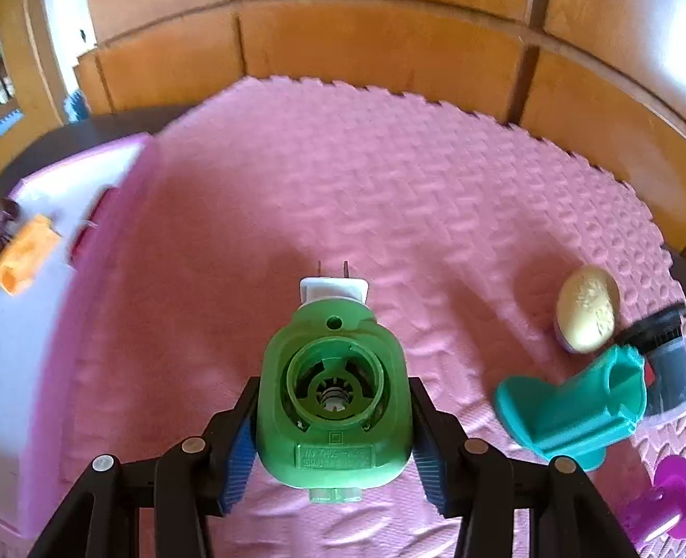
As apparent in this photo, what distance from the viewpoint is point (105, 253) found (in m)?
0.162

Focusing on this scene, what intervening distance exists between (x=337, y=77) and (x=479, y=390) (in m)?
0.402

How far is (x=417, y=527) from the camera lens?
9.8cm

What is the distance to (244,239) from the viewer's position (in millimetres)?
187

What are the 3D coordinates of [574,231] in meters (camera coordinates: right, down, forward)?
(0.192, -0.043, 0.212)

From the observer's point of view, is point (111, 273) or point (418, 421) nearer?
point (418, 421)

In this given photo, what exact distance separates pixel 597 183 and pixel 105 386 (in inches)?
18.72

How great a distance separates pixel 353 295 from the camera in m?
0.127

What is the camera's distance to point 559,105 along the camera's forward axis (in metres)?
0.279

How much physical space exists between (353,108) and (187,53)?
328 mm

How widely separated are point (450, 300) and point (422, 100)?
29.5 cm

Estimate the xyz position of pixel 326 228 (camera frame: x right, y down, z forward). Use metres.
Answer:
(-0.010, -0.031, 0.195)

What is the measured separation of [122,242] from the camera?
0.184 meters

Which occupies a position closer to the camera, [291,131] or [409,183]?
[409,183]

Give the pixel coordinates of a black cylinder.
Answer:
(669,351)

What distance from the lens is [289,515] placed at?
0.099m

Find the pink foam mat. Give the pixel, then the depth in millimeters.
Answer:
(392, 206), 209 millimeters

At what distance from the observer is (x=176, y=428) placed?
0.117 meters

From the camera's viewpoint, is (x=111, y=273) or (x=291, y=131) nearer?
(x=111, y=273)

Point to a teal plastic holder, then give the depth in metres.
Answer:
[568,408], 0.098 metres
